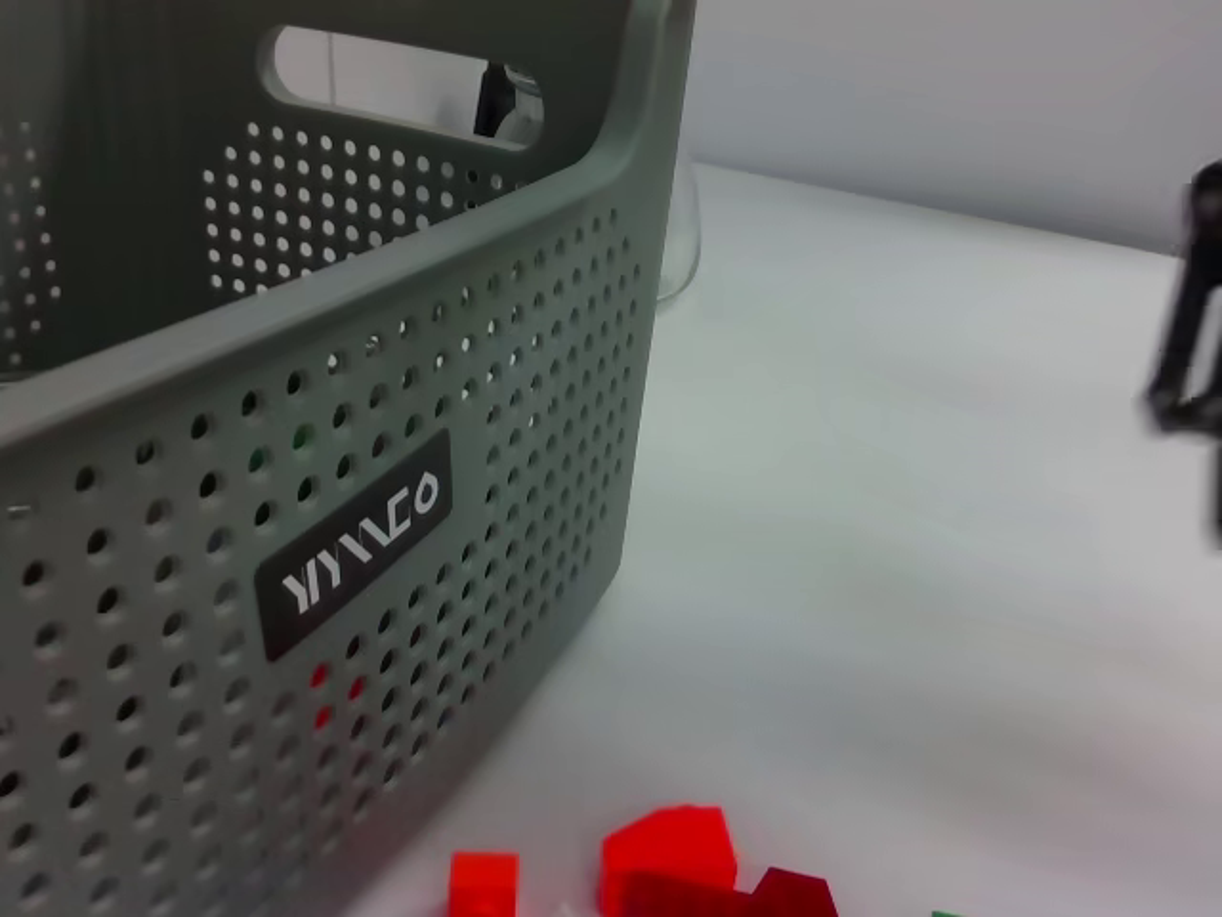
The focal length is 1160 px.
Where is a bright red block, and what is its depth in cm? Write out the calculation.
Pixel: (482, 879)
Edges: (449, 884), (516, 884)
Size in the image = 516 − 449 = 67 px
True size ≈ 1.5 cm
Depth = focal length × true size / size in the image = 1160 × 1.5 / 67 = 26.0 cm
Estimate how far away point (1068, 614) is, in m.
0.396
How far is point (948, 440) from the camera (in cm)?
50.7
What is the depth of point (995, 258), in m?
0.742
